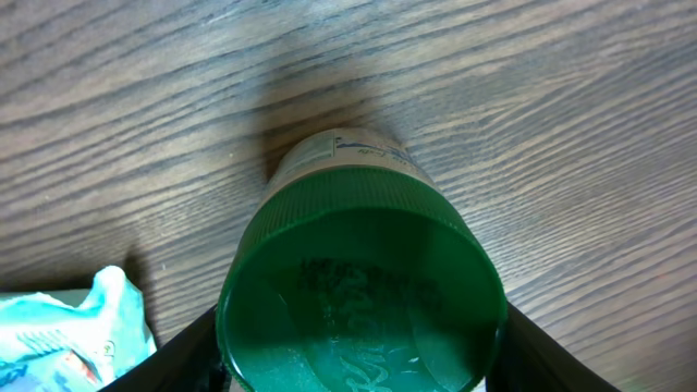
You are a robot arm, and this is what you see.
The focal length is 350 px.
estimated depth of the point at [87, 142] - 13.9cm
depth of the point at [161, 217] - 15.3cm
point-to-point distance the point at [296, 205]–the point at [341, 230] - 1.3cm
